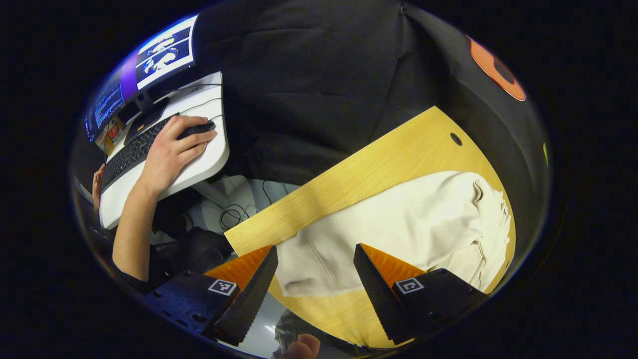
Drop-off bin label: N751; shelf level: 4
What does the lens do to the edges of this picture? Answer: The wide fisheye lens curves the view and leaves the outer edges black.
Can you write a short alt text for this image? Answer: Fisheye view of a gripper by cream fabric on a wooden table, with a person using a computer nearby.
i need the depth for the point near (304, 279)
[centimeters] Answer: 16.1
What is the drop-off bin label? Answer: N751
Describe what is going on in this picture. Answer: A two-jawed gripper is near a pale piece of fabric on a wooden table, while someone works at a computer on a white desk to the left.
